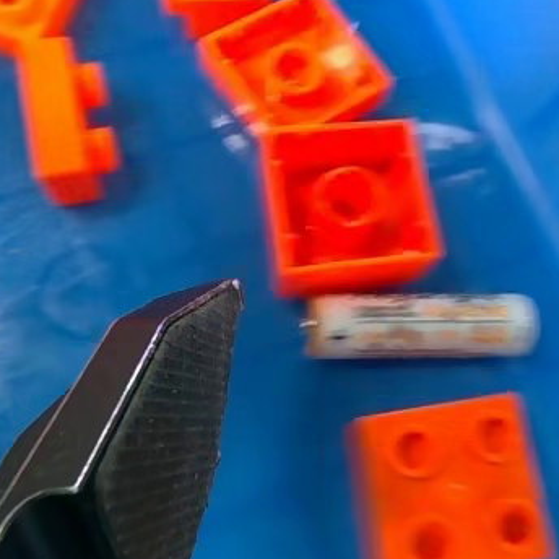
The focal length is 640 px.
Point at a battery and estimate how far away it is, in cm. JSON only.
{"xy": [346, 325], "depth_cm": 12.5}
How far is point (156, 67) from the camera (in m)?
0.147
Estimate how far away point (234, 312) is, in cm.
10.3
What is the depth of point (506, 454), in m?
0.116
